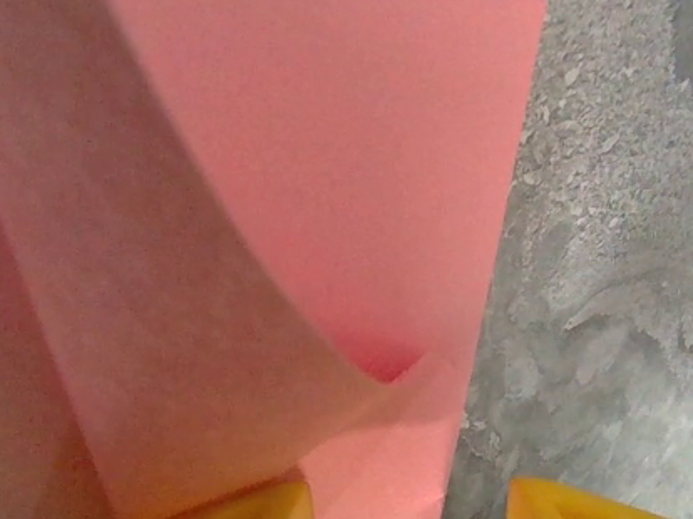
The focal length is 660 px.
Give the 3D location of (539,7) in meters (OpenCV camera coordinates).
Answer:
(0.027, -0.035, 0.090)

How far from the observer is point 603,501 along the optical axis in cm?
7.8

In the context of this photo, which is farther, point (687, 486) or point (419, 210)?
point (687, 486)

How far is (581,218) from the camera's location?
0.124 metres

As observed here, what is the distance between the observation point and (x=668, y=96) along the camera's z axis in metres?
0.131

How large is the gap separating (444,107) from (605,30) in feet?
0.138

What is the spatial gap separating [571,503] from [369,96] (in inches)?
2.14

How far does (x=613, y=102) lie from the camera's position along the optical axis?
116mm

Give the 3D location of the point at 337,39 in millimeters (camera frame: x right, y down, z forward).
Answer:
(-1, -23, 69)

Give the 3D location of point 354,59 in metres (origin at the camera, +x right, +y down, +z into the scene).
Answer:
(0.001, -0.021, 0.071)

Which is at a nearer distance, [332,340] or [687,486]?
[332,340]

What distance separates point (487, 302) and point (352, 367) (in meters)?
0.034

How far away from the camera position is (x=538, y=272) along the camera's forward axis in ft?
0.390

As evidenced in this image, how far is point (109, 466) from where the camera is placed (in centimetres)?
7.0

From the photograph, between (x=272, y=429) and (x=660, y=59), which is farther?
(x=660, y=59)

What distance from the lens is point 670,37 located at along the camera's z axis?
0.400 ft

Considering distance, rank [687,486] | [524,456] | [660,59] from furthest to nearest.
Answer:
[687,486] → [524,456] → [660,59]

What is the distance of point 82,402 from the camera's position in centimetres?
6.5

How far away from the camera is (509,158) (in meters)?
0.095

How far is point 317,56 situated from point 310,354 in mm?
35

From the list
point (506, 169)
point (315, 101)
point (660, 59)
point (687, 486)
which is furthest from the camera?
point (687, 486)

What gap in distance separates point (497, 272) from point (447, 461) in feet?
0.117
